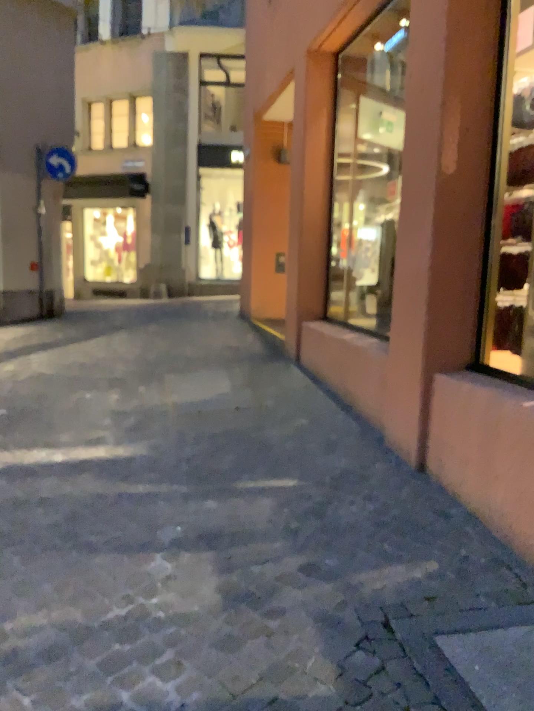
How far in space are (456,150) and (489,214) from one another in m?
0.39

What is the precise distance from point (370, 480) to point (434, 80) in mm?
2210

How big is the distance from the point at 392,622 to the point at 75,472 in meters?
2.07

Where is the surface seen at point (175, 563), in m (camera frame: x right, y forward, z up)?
(-0.37, 2.44, -0.88)

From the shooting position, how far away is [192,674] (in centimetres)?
182

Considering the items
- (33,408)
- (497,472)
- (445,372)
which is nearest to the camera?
(497,472)

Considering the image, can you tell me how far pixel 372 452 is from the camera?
367 centimetres

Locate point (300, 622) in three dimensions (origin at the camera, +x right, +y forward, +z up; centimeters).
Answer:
(12, 206, -94)

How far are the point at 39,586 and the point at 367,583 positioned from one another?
1266mm

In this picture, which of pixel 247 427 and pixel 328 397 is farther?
pixel 328 397

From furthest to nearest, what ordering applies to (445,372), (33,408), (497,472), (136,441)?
1. (33,408)
2. (136,441)
3. (445,372)
4. (497,472)

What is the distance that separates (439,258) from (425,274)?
117mm

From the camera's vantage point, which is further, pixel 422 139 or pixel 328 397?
pixel 328 397

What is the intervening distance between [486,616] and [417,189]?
89.5 inches

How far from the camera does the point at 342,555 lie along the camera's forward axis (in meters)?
2.49

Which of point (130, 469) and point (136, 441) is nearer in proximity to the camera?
point (130, 469)

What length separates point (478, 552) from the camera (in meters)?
2.53

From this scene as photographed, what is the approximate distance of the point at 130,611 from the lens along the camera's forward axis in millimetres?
2139

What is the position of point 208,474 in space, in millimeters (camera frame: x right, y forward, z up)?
(-321, 3354, -714)

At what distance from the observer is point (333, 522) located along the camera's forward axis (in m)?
2.78

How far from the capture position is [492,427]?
2752 millimetres

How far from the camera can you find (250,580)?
2.31 meters

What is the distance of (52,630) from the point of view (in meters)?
2.06
